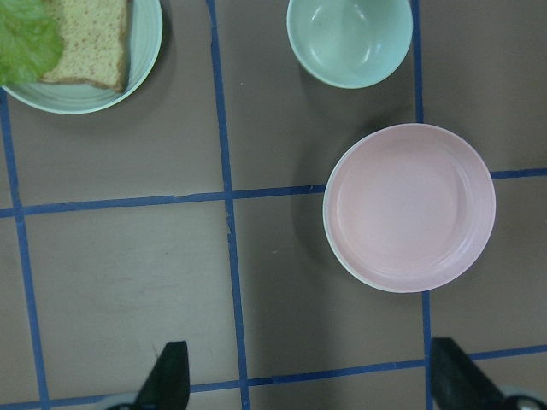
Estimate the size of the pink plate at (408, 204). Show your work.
Real span: about 20.8 cm
Edges: (323, 207), (495, 207)
Span in pixels = 495 - 323 = 172 px
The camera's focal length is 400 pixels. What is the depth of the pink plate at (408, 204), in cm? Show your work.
Distance from the camera = focal length * real span / span in pixels = 400 * 20.8 / 172 = 48.4 cm
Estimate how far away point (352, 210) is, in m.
0.485
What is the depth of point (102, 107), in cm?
43.5
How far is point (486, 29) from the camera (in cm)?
48.8
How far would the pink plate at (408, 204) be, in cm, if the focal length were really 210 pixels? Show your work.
Distance from the camera = focal length * real span / span in pixels = 210 * 20.8 / 172 = 25.4 cm
